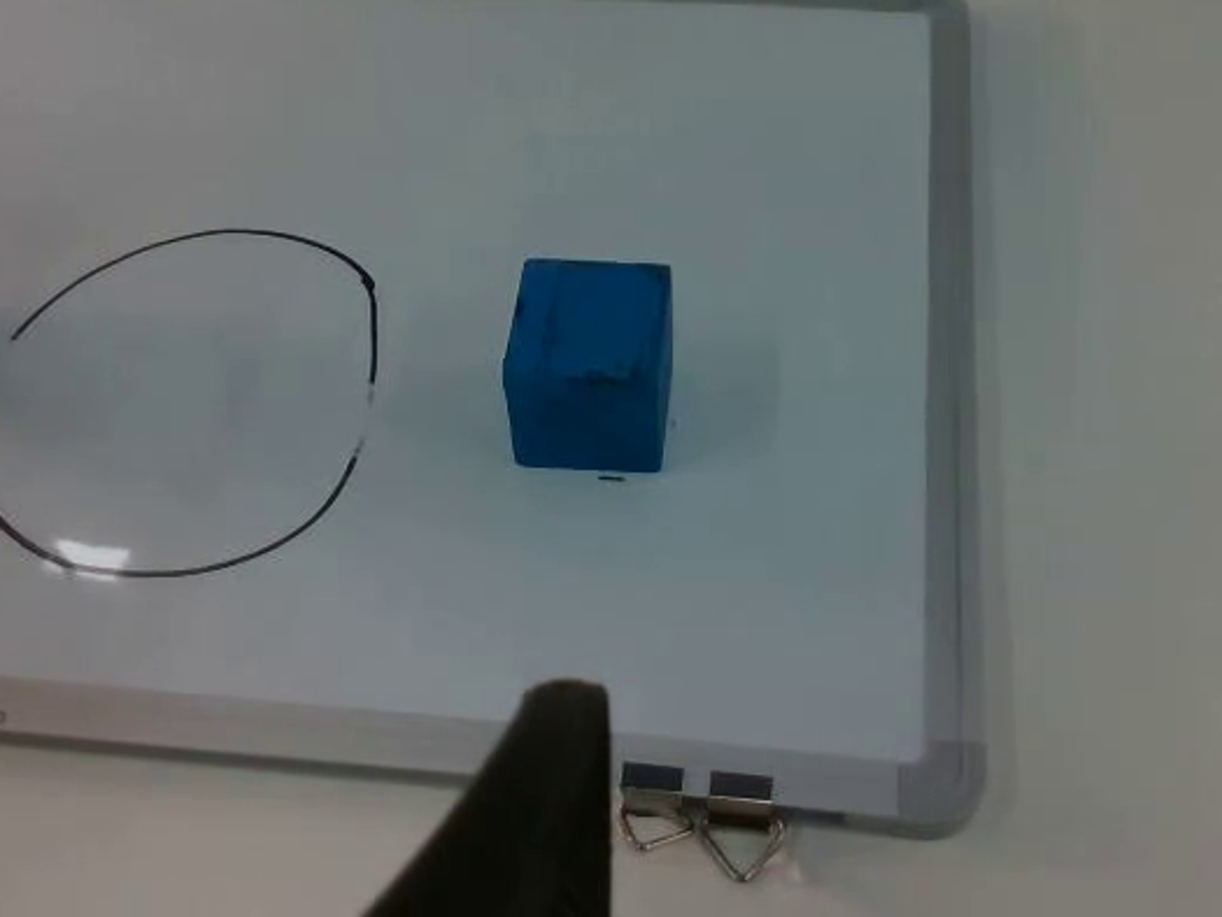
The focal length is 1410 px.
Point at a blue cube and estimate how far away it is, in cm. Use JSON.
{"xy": [590, 364], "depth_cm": 44.2}
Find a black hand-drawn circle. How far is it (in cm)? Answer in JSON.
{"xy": [168, 399], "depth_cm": 50.6}
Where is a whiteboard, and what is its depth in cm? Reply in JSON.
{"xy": [860, 266], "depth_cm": 53.8}
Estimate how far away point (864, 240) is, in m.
0.547
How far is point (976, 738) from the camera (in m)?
0.413
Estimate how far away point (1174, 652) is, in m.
0.433
